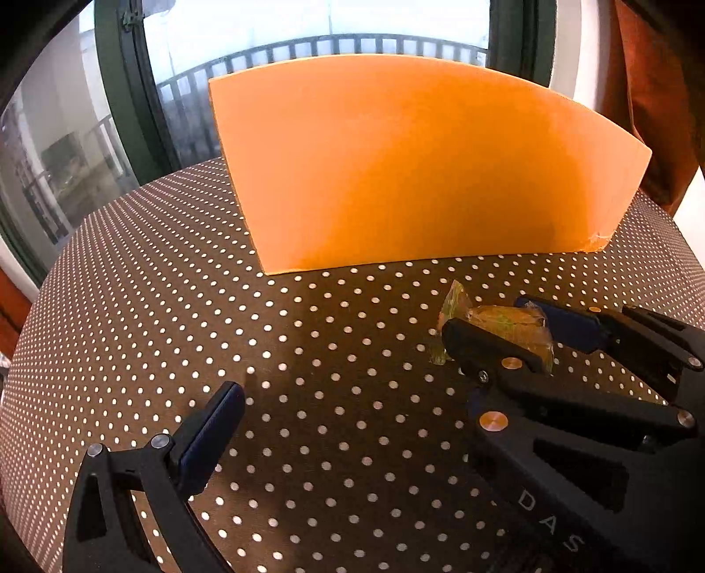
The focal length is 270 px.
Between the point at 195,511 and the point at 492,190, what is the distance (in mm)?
220

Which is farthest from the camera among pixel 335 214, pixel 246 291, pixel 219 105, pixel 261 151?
pixel 246 291

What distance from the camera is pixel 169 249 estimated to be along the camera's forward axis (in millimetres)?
188

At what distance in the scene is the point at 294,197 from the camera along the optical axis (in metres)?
0.121

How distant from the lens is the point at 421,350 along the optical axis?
0.129 m

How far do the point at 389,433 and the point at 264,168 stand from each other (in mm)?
128

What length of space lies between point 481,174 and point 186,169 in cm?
39.0

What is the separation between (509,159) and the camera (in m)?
0.108

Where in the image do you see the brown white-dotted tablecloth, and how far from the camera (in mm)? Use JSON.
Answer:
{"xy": [308, 352], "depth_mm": 130}

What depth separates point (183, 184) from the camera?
268 mm

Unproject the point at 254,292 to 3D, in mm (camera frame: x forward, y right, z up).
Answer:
(154, -61, 9)

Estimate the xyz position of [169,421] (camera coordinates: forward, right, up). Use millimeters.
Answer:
(107, -96, -59)

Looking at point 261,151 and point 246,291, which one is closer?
point 261,151

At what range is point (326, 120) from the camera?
0.298 ft

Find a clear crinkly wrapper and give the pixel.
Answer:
(506,324)

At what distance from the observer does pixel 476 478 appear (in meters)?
0.090

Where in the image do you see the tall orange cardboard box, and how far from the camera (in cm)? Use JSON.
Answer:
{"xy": [396, 167], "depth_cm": 11.3}

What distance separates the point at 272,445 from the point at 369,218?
120mm

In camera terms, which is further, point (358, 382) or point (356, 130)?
point (358, 382)

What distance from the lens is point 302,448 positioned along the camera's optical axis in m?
0.103
